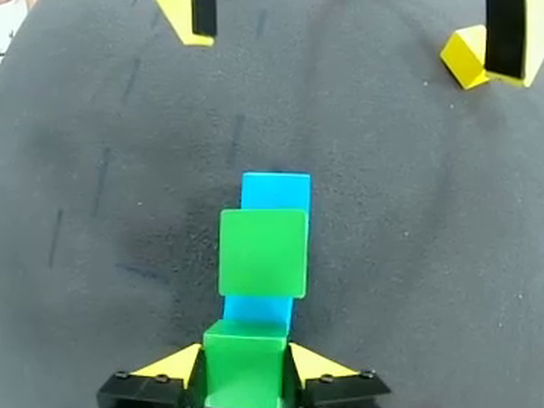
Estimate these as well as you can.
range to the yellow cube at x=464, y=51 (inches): 5.0
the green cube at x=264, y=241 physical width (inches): 1.2
